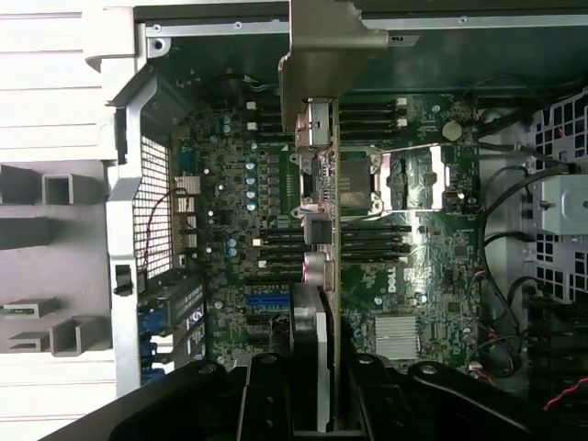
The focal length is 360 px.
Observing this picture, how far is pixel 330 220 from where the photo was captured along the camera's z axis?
5.21 inches

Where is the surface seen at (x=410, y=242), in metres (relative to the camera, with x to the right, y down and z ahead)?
(0.120, 0.018, 0.370)

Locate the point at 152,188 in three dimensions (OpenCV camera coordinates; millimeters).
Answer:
(-114, -29, 293)

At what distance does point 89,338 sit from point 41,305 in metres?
0.06

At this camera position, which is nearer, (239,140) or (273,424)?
(273,424)

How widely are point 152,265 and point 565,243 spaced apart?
37.3 centimetres

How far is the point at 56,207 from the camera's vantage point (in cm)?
38.9

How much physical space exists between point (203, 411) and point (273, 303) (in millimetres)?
280

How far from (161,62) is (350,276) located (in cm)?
25.6

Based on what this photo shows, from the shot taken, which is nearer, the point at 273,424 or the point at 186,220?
the point at 273,424

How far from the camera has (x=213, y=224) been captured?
370mm

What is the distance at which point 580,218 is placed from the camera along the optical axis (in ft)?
0.95

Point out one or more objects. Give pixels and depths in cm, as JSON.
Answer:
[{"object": "processor socket", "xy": [354, 180], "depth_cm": 36.7}, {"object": "green motherboard", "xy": [414, 276], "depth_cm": 37.2}, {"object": "gpu", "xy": [316, 130], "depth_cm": 12.4}]

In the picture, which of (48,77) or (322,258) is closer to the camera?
(322,258)

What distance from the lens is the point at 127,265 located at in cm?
22.3

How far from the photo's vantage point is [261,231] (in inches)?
14.05

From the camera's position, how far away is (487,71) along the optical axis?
1.038 ft

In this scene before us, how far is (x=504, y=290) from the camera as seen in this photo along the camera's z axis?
38.4 centimetres
